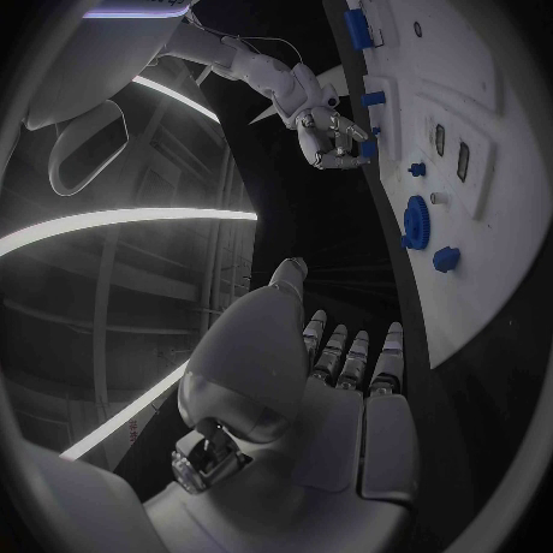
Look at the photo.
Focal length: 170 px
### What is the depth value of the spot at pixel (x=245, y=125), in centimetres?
125.6 cm.

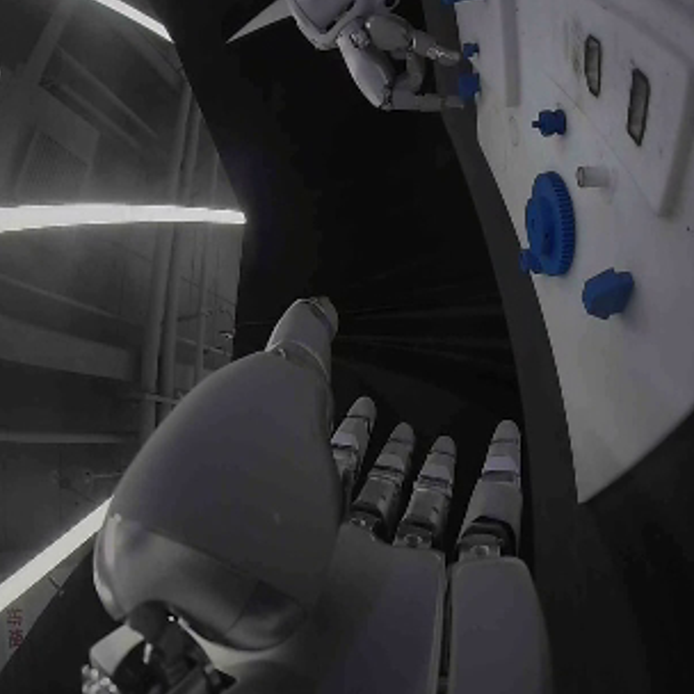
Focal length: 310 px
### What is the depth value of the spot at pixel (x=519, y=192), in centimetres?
26.6 cm.

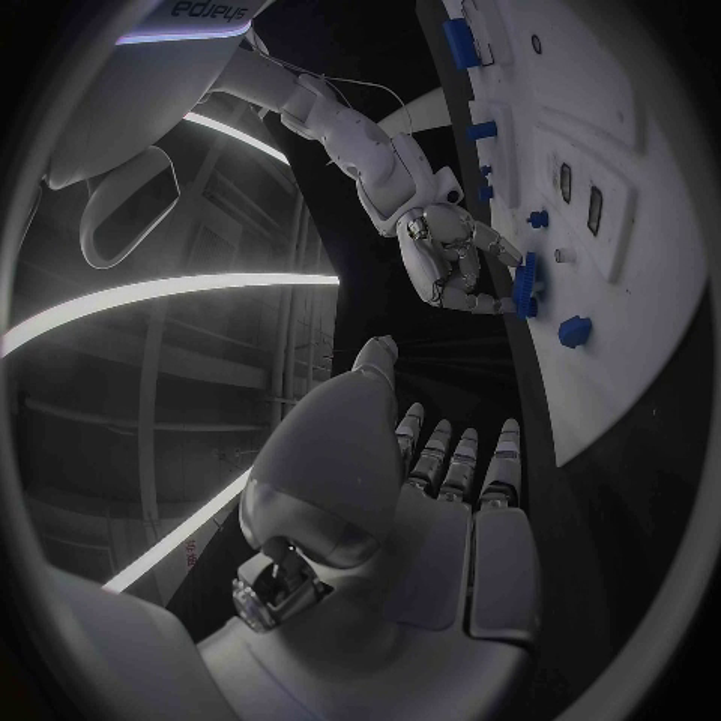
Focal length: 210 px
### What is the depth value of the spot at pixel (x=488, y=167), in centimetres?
21.5 cm.

